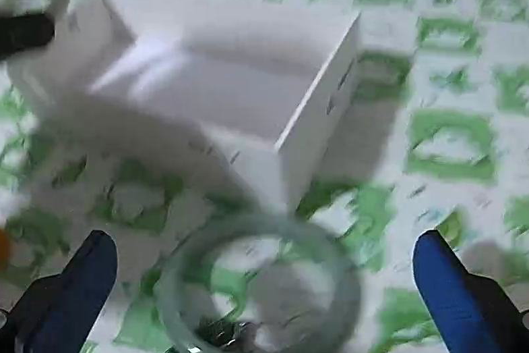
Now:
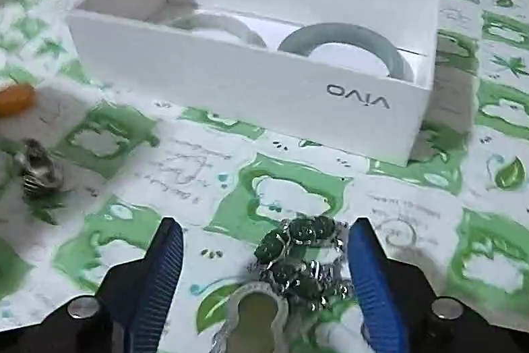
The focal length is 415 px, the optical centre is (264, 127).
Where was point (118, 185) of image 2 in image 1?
hidden
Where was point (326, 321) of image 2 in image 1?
out of view
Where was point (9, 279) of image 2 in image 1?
out of view
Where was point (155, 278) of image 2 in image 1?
on the gripper
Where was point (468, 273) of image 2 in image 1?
out of view
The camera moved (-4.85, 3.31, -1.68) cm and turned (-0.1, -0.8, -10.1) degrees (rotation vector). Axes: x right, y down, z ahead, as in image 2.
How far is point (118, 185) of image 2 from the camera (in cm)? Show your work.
Same point in image 1: hidden, so can't triangulate
Depth ≈ 17.4 cm
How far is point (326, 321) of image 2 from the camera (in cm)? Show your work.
Same point in image 1: out of view, so can't triangulate
Depth ≈ 13.1 cm
